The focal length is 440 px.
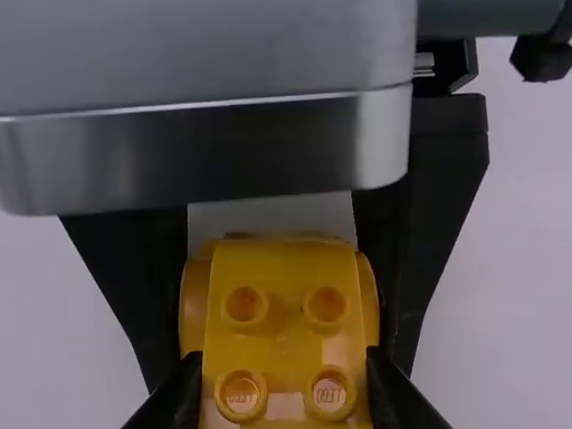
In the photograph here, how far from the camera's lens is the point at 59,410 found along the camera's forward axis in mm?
133

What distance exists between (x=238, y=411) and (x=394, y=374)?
0.029 m

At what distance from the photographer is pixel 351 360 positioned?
3.43 inches

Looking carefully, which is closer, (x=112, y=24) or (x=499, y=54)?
(x=112, y=24)

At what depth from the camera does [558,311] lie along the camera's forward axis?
15.6cm

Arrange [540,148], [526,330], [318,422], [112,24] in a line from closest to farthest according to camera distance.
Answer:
[112,24] → [318,422] → [526,330] → [540,148]

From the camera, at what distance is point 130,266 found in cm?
10.3

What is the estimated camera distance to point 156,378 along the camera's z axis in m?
0.118

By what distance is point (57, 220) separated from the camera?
16.8 cm

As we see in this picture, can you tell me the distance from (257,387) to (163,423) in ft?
0.071

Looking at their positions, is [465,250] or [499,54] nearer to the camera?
[465,250]

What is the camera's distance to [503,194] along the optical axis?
0.183m

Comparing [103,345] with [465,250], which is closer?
[103,345]

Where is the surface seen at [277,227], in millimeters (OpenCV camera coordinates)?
(-3, 5, 168)

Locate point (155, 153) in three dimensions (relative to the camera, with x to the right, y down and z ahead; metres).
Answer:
(-0.018, -0.008, 0.061)

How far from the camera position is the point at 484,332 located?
15.1 cm

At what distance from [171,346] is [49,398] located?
0.053 m

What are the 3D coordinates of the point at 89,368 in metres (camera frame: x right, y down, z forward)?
(-0.063, 0.049, 0.140)

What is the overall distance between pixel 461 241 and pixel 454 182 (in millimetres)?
81

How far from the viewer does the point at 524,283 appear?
16.2cm

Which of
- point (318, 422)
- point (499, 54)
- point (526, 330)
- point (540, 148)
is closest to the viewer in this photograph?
point (318, 422)

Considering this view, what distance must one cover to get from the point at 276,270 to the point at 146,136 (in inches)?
1.87
